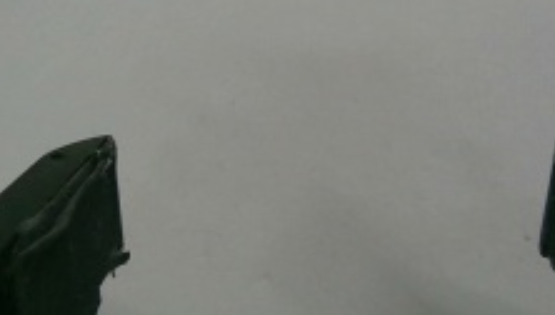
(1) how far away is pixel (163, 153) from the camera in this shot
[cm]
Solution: 16.2 cm
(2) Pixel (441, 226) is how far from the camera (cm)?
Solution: 14.1 cm
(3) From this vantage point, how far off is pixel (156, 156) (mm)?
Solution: 162 mm
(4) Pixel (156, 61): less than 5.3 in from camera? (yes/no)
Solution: no
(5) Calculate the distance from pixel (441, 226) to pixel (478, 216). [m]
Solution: 0.010 m
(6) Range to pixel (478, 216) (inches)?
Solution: 5.6 in
